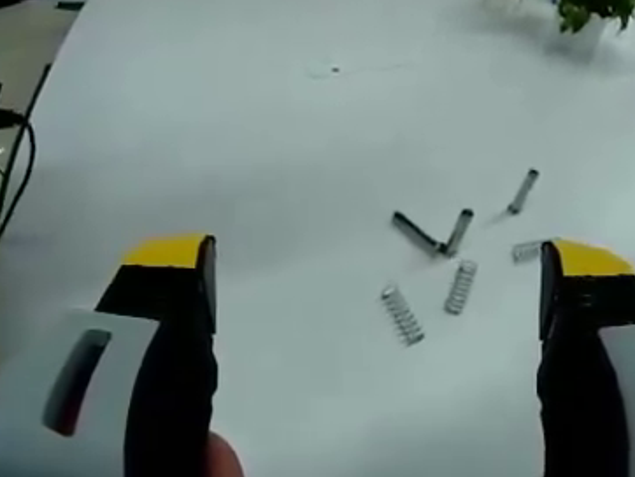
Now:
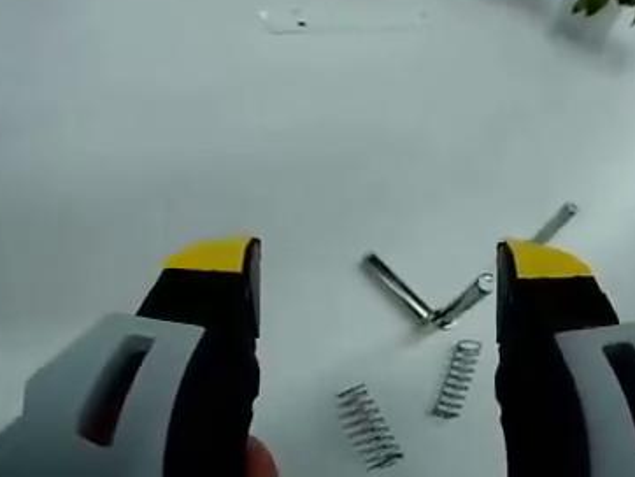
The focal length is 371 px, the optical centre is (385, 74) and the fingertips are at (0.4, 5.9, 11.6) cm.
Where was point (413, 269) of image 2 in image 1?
[427, 217]
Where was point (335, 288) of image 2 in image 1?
[375, 234]
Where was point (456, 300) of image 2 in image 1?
[454, 233]
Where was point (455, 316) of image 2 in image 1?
[456, 246]
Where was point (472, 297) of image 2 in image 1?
[462, 228]
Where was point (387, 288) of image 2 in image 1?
[408, 232]
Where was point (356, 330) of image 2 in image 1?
[389, 260]
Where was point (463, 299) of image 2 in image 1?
[458, 231]
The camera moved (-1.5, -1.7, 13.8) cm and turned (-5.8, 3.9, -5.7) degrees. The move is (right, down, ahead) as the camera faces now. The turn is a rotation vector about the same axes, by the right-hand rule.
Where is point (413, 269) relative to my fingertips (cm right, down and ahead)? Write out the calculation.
In image 1: (427, 217)
Lens distortion: too large to triangulate
Depth ≈ 22.6 cm
Right of the camera ≈ 1.9 cm
Down from the camera ≈ 13.1 cm
From the fingertips = (right, down, depth) - fingertips = (1.9, 13.1, 22.6) - (0.4, 5.9, 11.6) = (1.5, 7.2, 11.0) cm
Is that point where the fingertips would close? no
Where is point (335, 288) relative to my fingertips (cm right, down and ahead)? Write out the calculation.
In image 1: (375, 234)
Lens distortion: too large to triangulate
Depth ≈ 20.0 cm
Right of the camera ≈ -3.0 cm
Down from the camera ≈ 13.1 cm
From the fingertips = (right, down, depth) - fingertips = (-3.0, 13.1, 20.0) - (0.4, 5.9, 11.6) = (-3.4, 7.2, 8.4) cm
Is that point where the fingertips would close? no
